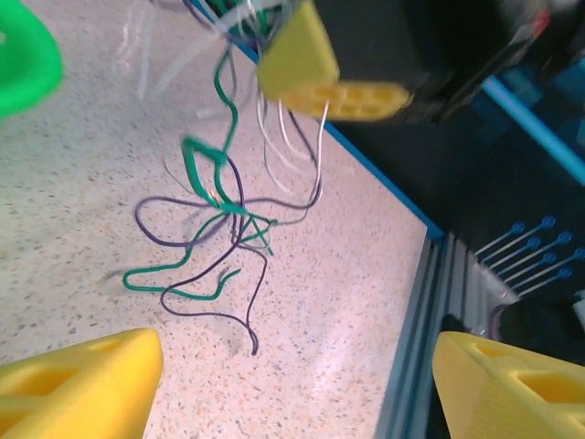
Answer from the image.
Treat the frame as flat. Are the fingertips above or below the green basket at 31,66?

below

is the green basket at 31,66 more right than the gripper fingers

no

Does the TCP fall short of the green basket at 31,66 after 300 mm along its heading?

no

